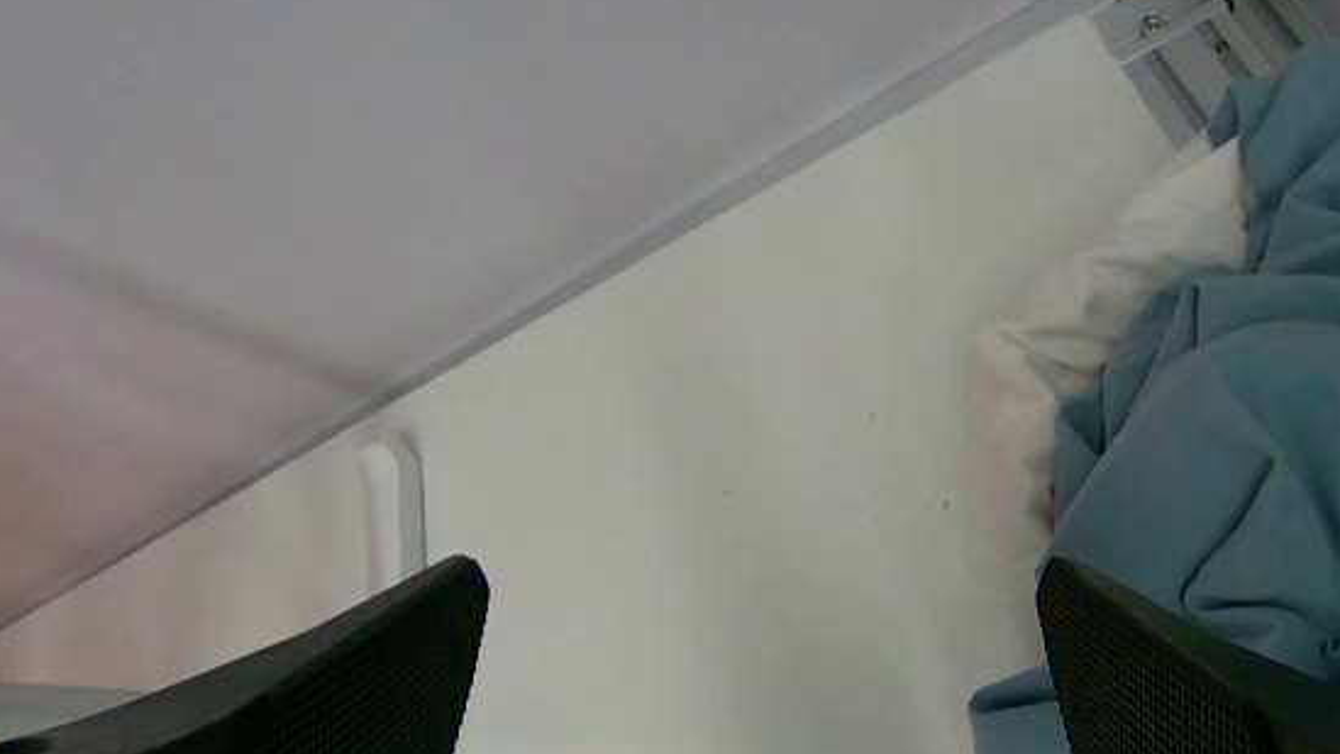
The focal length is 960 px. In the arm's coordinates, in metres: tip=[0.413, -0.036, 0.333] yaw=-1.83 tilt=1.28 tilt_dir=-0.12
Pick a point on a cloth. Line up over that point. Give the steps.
Cloth: at (1182, 230)
Going straight down, the gripper lands at: (1022, 701)
Gap right in the image ≈ 0.076 m
Gap up in the image ≈ 0.170 m
Image right, in the arm's axes = (cos(yaw), sin(yaw)) = (cos(-1.83), sin(-1.83)) = (-0.256, -0.967)
Image up, in the arm's axes = (-sin(yaw), cos(yaw)) = (0.967, -0.256)
Move = gap right · image right + gap up · image up = 0.076 · (-0.256, -0.967) + 0.170 · (0.967, -0.256) = (0.145, -0.117) m
Goal = tip + move = (0.413, -0.036) + (0.145, -0.117) = (0.558, -0.153) m
Distance to move = √(0.145² + (-0.117)²) = 0.186 m
Lined up already (within 0.02 m)? 0.186 ≥ 0.02, so no
